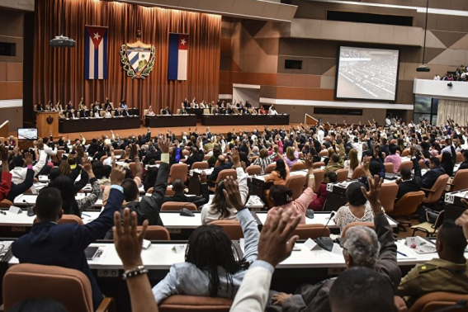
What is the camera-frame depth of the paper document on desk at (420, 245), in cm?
486.3
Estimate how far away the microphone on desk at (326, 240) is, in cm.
473.4
